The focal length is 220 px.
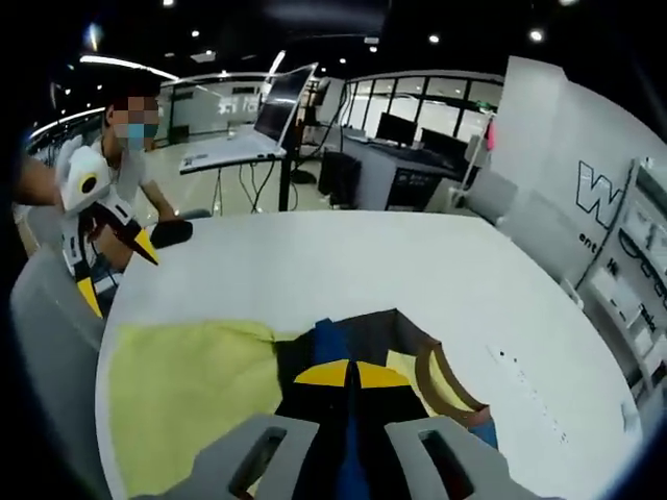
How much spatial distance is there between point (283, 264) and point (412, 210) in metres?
2.135

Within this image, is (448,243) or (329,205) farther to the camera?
(329,205)

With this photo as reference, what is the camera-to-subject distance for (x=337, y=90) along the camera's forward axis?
188.69 inches

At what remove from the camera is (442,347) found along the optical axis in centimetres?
27.4

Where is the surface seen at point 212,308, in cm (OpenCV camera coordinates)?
(-17.9, 6.4, 25.0)

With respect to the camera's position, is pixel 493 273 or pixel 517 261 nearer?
pixel 493 273

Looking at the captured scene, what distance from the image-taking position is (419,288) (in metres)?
0.374

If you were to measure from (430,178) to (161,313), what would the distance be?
7.694 ft

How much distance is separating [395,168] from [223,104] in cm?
510.5

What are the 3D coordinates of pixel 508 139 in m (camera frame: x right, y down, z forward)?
(1.715, -1.288, 1.588)

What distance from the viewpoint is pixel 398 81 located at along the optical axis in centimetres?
360.6

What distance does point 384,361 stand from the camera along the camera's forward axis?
0.792 feet

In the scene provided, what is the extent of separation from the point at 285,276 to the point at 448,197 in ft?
6.586

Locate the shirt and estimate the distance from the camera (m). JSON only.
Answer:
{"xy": [188, 385], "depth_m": 0.158}

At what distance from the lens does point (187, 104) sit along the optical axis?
3.372 meters

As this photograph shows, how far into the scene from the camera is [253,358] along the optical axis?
0.209 metres

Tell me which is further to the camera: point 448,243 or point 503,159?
point 503,159

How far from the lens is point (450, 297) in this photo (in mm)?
368
